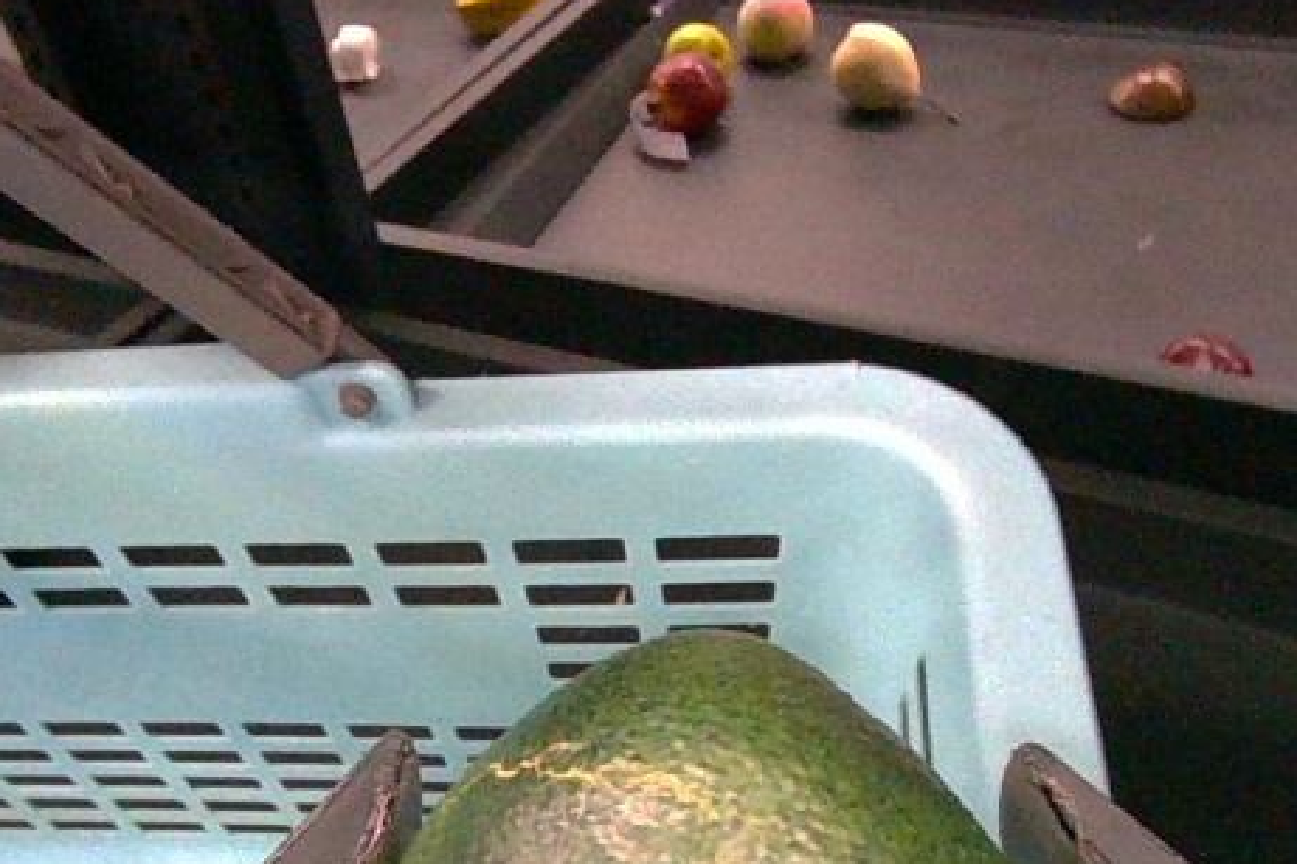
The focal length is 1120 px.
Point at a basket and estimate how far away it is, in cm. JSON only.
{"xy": [77, 614], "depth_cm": 26.7}
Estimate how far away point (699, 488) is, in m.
0.219
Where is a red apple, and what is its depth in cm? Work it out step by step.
Pixel: (690, 94)
Opposite edges: (656, 122), (716, 62)
Size in the image = √((716 − 656)² + (122 − 62)²) = 85 px
True size ≈ 8.2 cm
Distance = focal length × true size / size in the image = 1120 × 8.2 / 85 = 108.0 cm
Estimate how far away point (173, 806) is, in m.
0.354
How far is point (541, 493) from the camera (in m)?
0.223
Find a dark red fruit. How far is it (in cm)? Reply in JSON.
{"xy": [1208, 353], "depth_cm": 74.3}
